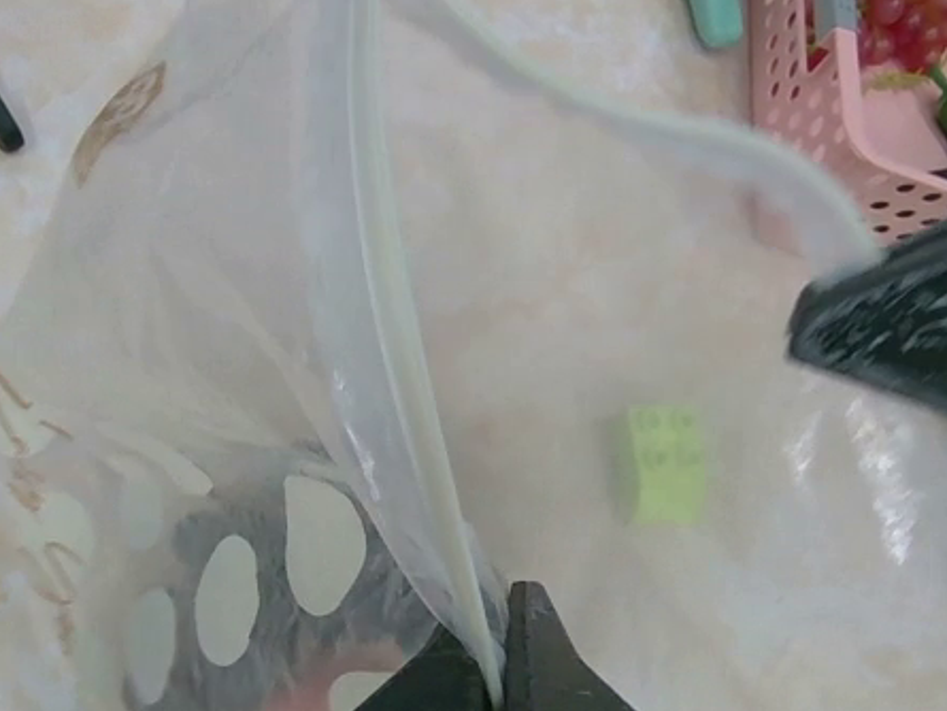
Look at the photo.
> Looking at the lime-green brick, how wide is it? Measure in millimetres. Format: JSON
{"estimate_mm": 35}
> How far does the pink basket lie from the point of view of this shot? Measure in millimetres. Format: JSON
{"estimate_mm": 380}
> The lime-green brick — depth? Measure in millimetres. Format: JSON
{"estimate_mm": 382}
